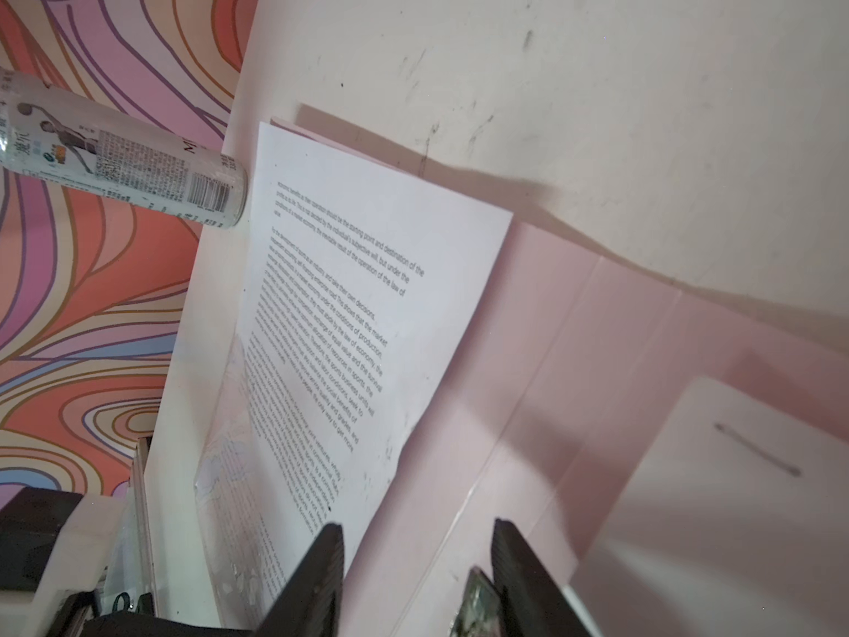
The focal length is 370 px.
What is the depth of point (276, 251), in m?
0.241
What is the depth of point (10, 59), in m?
0.318
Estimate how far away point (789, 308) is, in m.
0.074
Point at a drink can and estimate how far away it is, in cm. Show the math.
Location: (54, 136)
Edges: (98, 194), (125, 114)
Span in pixels = √((125 − 98)² + (194 − 114)²) = 84 px
Real span ≈ 5.5 cm
Depth = focal length × real span / span in pixels = 370 × 5.5 / 84 = 24.2 cm
